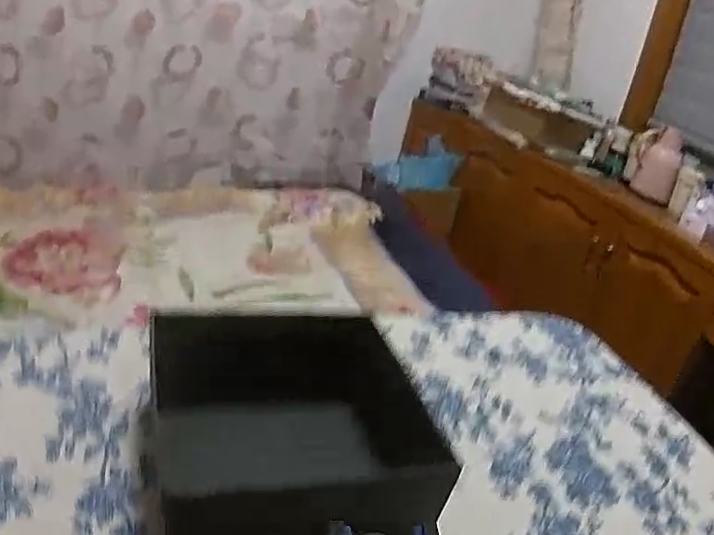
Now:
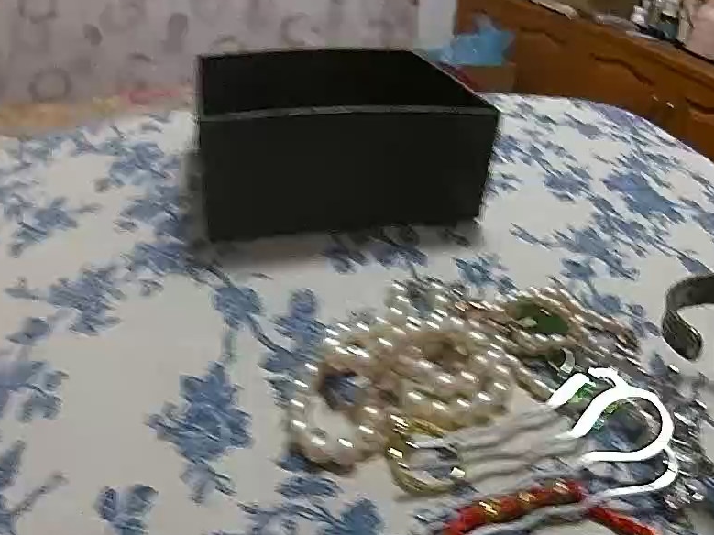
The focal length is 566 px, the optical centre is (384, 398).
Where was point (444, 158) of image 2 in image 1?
[399, 507]
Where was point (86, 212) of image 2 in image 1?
[39, 492]
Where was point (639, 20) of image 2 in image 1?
[588, 154]
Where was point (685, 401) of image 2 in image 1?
out of view
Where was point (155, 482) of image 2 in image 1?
out of view
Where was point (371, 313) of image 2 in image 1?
out of view
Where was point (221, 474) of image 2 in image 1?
out of view
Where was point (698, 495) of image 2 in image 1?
out of view
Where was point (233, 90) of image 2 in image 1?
[186, 352]
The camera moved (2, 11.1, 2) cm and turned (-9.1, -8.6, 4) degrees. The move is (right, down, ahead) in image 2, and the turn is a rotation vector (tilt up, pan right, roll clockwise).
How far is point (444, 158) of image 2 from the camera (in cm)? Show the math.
Match in image 1: (399, 507)
Lens distortion: too large to triangulate
Estimated depth ~ 22.8 cm
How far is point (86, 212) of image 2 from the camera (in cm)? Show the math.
Match in image 1: (39, 492)
Lens distortion: too large to triangulate
Estimated depth ~ 24.5 cm
